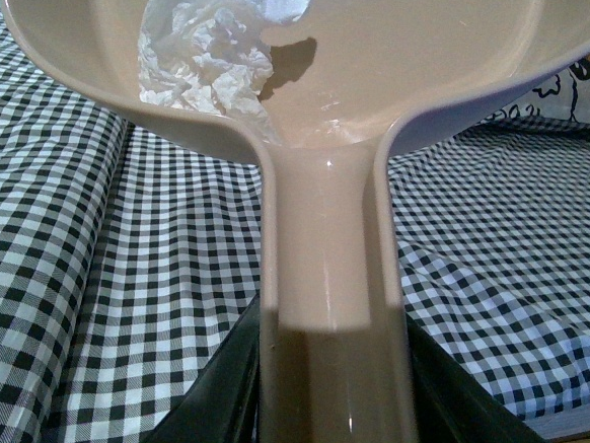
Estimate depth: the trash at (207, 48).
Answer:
around 0.146 m
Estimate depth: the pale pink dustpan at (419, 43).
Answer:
around 0.168 m
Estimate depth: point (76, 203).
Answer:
around 0.369 m
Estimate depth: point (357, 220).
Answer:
around 0.097 m
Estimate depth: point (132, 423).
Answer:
around 0.281 m
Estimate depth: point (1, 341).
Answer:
around 0.240 m
